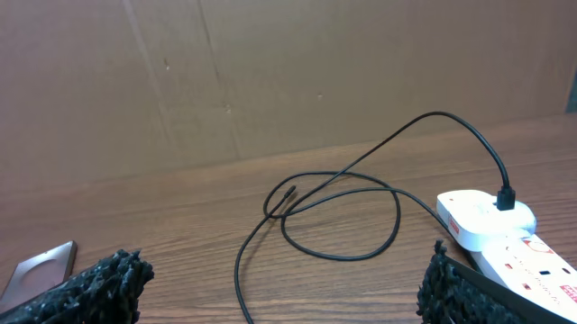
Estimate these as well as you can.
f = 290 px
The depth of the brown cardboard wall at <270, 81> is 23.2 inches.
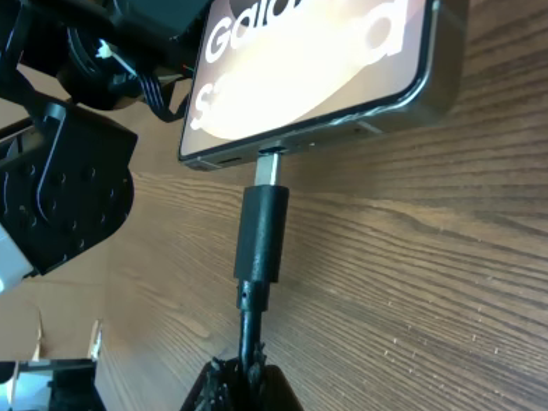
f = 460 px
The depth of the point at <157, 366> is 23.9 inches.
